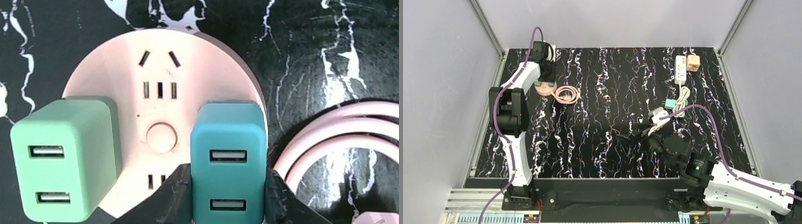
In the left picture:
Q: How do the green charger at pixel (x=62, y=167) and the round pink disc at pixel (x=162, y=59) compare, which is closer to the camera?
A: The green charger.
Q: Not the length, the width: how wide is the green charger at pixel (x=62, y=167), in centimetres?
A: 3.8 cm.
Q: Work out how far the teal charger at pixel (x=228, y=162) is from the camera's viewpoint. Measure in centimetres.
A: 12.3 cm.
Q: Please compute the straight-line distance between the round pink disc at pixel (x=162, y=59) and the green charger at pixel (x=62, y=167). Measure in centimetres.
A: 5.9 cm.
